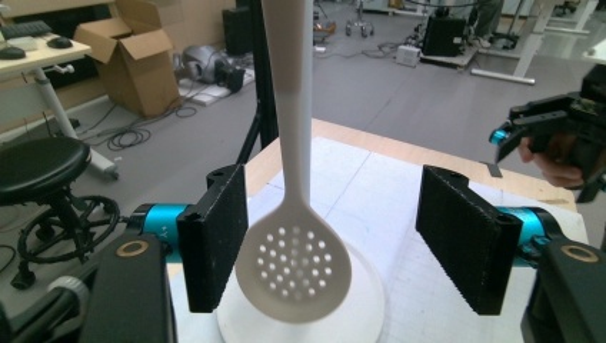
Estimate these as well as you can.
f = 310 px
the spoon near (295, 269) observed depth (centimeters):
27
the spot at (486, 236) range from camera (centimeters):
8
the spot at (576, 267) z distance from camera (centimeters):
6
closest between the spot at (473, 233) and the spot at (366, 236):
spot at (473, 233)
d(the spot at (473, 233), the spoon near (295, 269)) (centimeters):
21
depth at the spot at (76, 32) (centimeters):
195
the spot at (538, 225) camera depth (centimeters):
8
